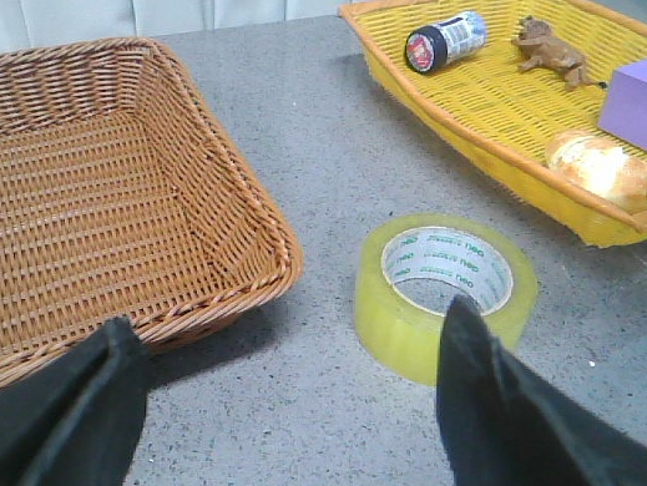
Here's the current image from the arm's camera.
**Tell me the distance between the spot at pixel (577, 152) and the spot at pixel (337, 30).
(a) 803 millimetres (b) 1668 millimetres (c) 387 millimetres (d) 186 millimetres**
(c)

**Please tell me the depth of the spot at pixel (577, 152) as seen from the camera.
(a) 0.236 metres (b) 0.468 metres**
(b)

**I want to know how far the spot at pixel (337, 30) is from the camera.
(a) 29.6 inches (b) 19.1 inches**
(a)

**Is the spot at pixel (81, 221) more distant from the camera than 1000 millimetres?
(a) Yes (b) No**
(b)

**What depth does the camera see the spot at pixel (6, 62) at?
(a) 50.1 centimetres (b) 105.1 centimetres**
(a)

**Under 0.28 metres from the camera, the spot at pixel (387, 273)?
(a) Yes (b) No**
(b)

